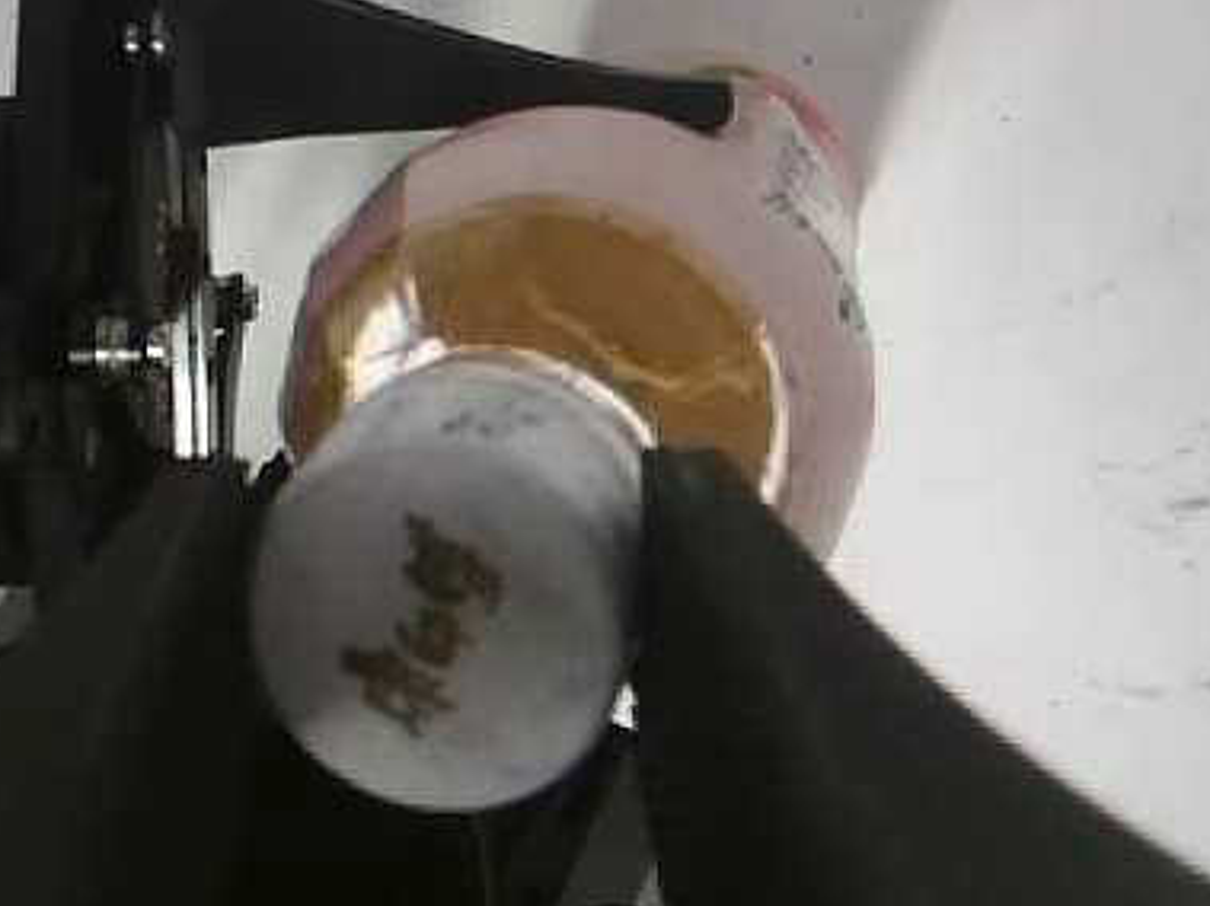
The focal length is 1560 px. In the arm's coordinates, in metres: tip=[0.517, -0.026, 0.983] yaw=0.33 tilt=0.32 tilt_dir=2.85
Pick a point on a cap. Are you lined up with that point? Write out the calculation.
Cap: pixel (442, 569)
Going straight down, the gripper lands at: (452, 568)
Error right in the picture ≈ 0.002 m
Error up in the picture ≈ 0.006 m
Picture right, in the arm's axes = (cos(yaw), sin(yaw)) = (cos(0.33), sin(0.33)) = (0.946, 0.324)
Picture up, in the arm's axes = (-sin(yaw), cos(yaw)) = (-0.324, 0.946)
Move = error right × picture right + error up × picture up = 0.002 × (0.946, 0.324) + 0.006 × (-0.324, 0.946) = (0.000, 0.006) m
Target = tip + move = (0.517, -0.026) + (0.000, 0.006) = (0.517, -0.020) m
Length of the move = √(0.000² + 0.006²) = 0.006 m
Lined up (within 0.02 m)? 0.006 < 0.02, so yes
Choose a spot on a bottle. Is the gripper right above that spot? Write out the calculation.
Bottle: pixel (569, 291)
Going straight down, the gripper lands at: (452, 568)
Error right in the picture ≈ 0.003 m
Error up in the picture ≈ 0.014 m
Picture right, in the arm's axes = (cos(yaw), sin(yaw)) = (cos(0.33), sin(0.33)) = (0.946, 0.324)
Picture up, in the arm's axes = (-sin(yaw), cos(yaw)) = (-0.324, 0.946)
Move = error right × picture right + error up × picture up = 0.003 × (0.946, 0.324) + 0.014 × (-0.324, 0.946) = (-0.002, 0.014) m
Target = tip + move = (0.517, -0.026) + (-0.002, 0.014) = (0.515, -0.012) m
Length of the move = √((-0.002)² + 0.014²) = 0.014 m
Lined up (within 0.02 m)? 0.014 < 0.02, so yes
